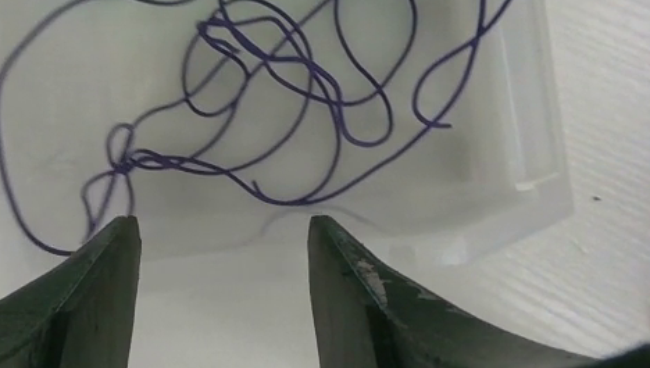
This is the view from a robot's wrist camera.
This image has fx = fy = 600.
distance from camera to the surface at 47,236, in cm?
=> ~26.1 cm
What's the depth to the surface at 513,297, in cm?
=> ~24.7 cm
what's the real distance the surface at 50,352 to the surface at 47,236
In cm, please.
=> ~21.1 cm
I want to know how far the surface at 431,265 is from the camera. In cm, please.
=> ~24.8 cm
How far apart are the surface at 539,0 and the surface at 513,297 in real space, point to point, in cm?
=> ~11.2 cm
